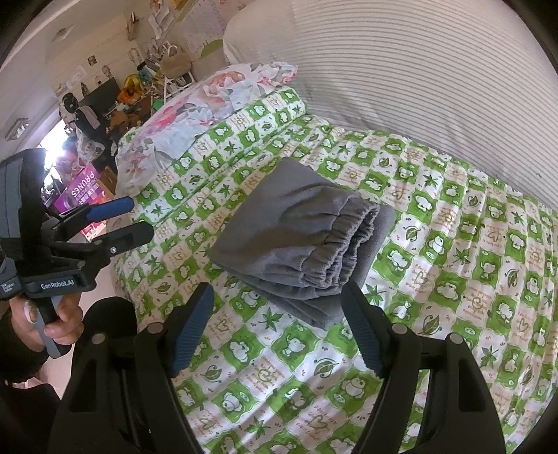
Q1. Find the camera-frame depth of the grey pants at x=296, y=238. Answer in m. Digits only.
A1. 0.221

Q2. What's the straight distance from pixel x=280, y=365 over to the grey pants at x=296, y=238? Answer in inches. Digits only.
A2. 5.3

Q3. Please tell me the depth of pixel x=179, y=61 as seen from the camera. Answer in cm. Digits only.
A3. 109.2

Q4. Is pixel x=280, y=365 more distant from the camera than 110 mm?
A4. yes

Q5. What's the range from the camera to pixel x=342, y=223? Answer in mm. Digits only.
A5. 193

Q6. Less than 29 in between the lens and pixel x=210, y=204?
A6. yes

